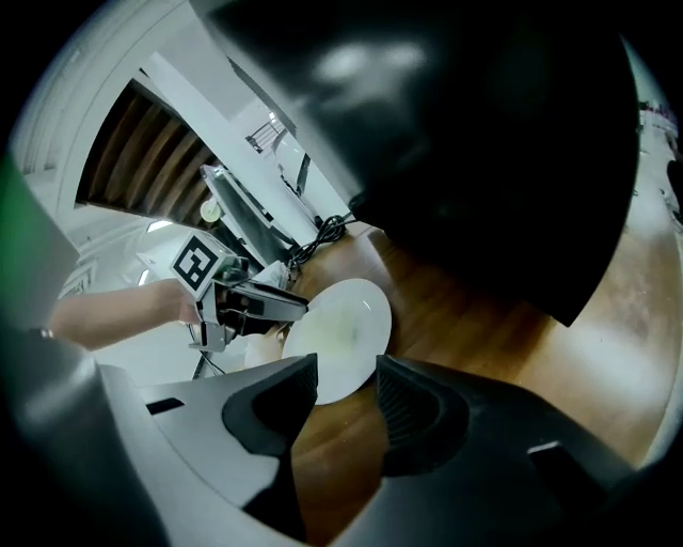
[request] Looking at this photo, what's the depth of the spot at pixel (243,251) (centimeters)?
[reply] 282.1 cm
